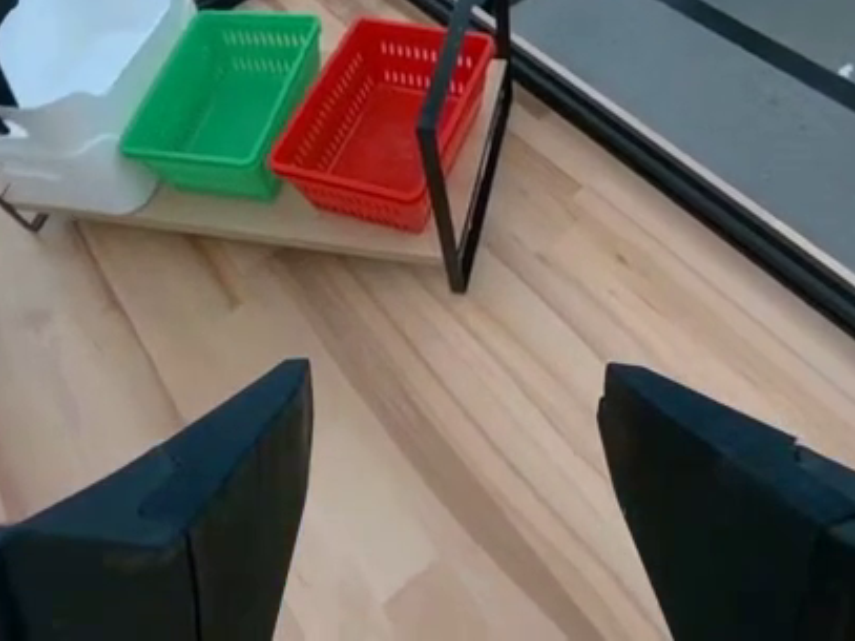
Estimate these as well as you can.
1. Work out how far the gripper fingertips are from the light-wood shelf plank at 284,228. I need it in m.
0.427 m
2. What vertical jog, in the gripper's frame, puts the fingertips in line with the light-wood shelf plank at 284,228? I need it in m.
down by 0.098 m
